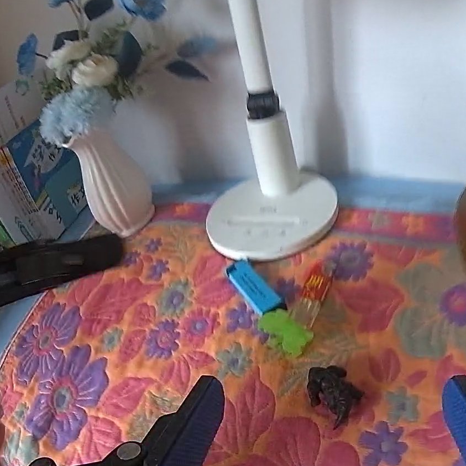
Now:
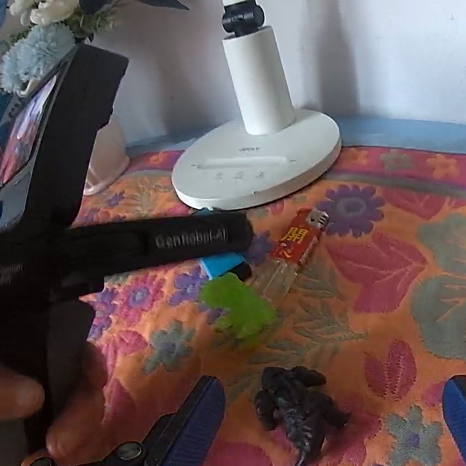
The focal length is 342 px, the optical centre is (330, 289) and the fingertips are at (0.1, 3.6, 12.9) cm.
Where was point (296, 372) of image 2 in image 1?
[331, 369]
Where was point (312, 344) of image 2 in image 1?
[334, 353]
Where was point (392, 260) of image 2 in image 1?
[381, 297]
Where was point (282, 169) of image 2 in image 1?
[298, 229]
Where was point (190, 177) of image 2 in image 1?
[223, 231]
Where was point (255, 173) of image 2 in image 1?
[277, 232]
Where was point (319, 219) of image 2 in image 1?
[329, 269]
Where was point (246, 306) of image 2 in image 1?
[294, 331]
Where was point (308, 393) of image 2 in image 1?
[340, 381]
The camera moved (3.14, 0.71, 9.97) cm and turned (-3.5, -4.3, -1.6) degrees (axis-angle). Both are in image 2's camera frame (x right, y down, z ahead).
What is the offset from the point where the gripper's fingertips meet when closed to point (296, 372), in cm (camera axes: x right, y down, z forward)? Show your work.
Same point in image 1: (331, 369)
Lens distortion: small
With the camera's turn undone = (331, 369) rotated by (3.5, 4.3, 1.6) degrees = (355, 348)
Disparity in x = 355 − 296 = 59 px
Pixels from centre = 355 − 330 = 25 px
Depth = (focal length × move right − pixels from centre × move ahead) ÷ disparity = (342 × 3.14 − 25 × 9.97) ÷ 59 = (1073.88 − 249.25) ÷ 59 = 824.63 ÷ 59 = 14.0 cm
Right of the camera = (x − centre x) × depth ÷ focal length = (296 − 330) × 14.0 ÷ 342 = -1.4 cm
Down from the camera = (y − centre y) × depth ÷ focal length = (372 − 289) × 14.0 ÷ 342 = 3.4 cm
Offset = (right, down, depth) − fingertips = (-1.4, 3.4, 14.0) − (0.1, 3.6, 12.9) = (-1.5, -0.2, 1.1) cm
Between the fingers? maybe
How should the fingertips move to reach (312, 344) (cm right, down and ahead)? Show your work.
Same point in image 1: (334, 353)
Lens distortion: small
With the camera's turn undone = (334, 353) rotated by (3.5, 4.3, 1.6) degrees = (358, 332)
Disparity in x = 358 − 312 = 46 px
Pixels from centre = 358 − 330 = 28 px
Depth = (focal length × move right − pixels from centre × move ahead) ÷ disparity = (342 × 3.14 − 28 × 9.97) ÷ 46 = (1073.88 − 279.16) ÷ 46 = 794.72 ÷ 46 = 17.3 cm
Right of the camera = (x − centre x) × depth ÷ focal length = (312 − 330) × 17.3 ÷ 342 = -0.9 cm
Down from the camera = (y − centre y) × depth ÷ focal length = (344 − 289) × 17.3 ÷ 342 = 2.8 cm
Offset = (right, down, depth) − fingertips = (-0.9, 2.8, 17.3) − (0.1, 3.6, 12.9) = (-1.0, -0.8, 4.4) cm
Between the fingers? no
